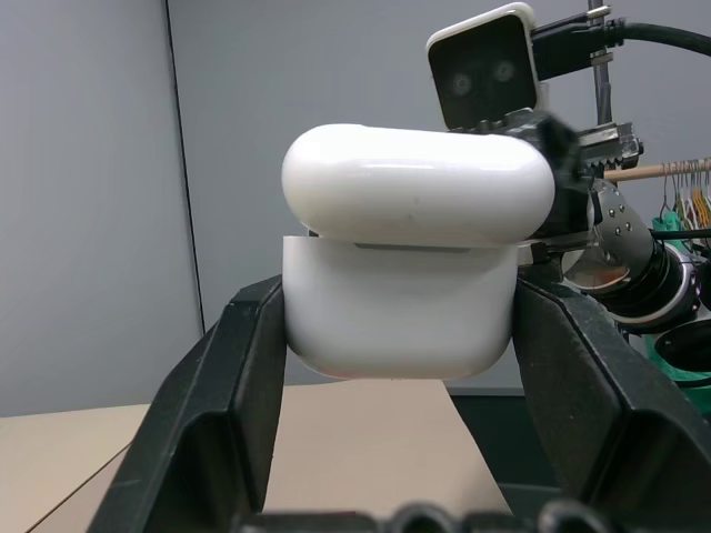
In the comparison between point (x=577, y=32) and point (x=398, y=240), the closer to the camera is point (x=398, y=240).
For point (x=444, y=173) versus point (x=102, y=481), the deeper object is point (x=102, y=481).
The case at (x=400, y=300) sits 89 mm from the camera.
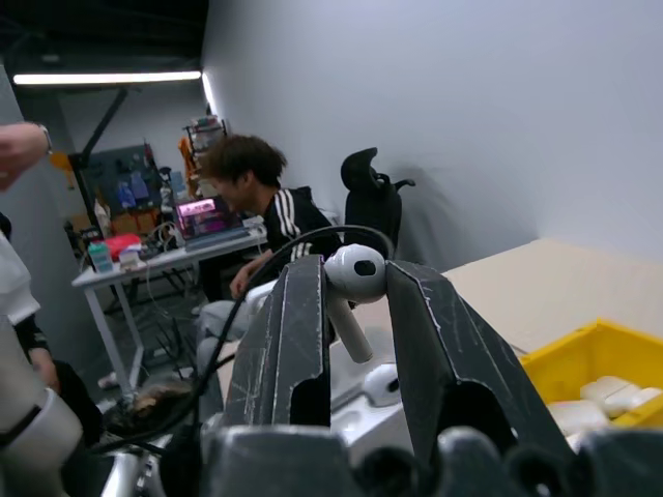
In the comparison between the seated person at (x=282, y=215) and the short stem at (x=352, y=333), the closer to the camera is the short stem.
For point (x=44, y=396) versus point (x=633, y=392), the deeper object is point (x=633, y=392).
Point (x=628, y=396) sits 383 mm from the camera.
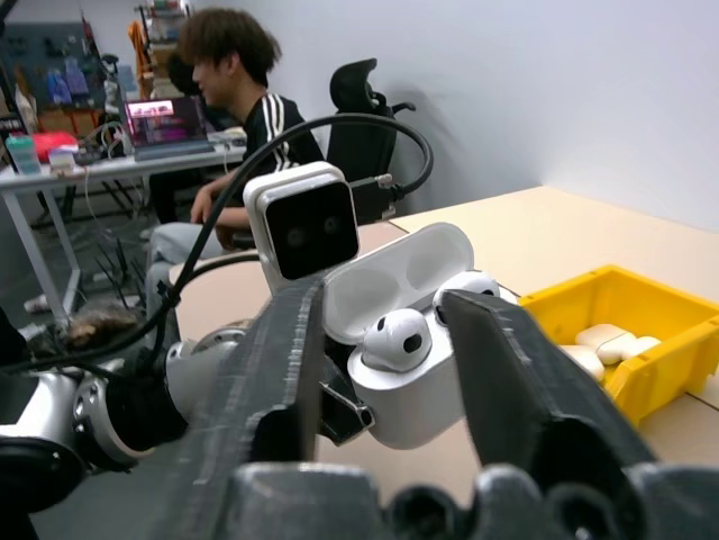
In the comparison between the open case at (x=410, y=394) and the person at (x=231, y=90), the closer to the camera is the open case.
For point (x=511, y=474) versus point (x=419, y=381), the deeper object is point (x=419, y=381).
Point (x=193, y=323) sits 532 mm from the camera.
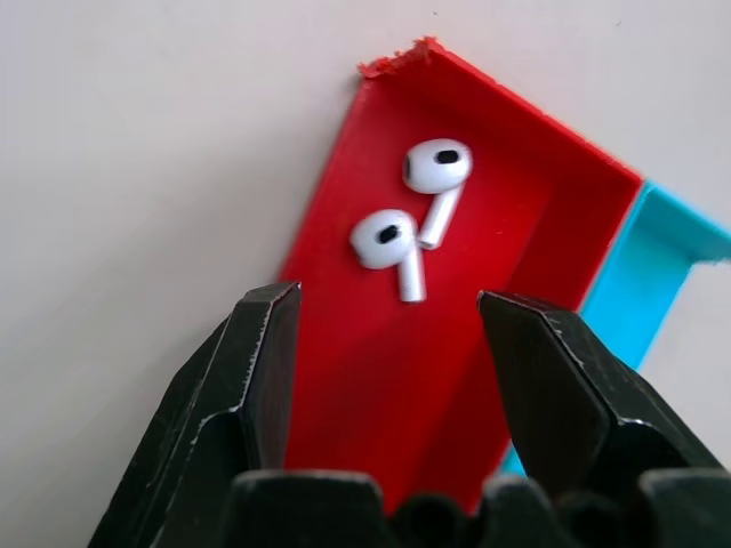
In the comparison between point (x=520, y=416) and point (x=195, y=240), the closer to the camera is point (x=520, y=416).
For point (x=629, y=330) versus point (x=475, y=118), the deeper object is point (x=629, y=330).
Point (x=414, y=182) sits 126 mm from the camera.
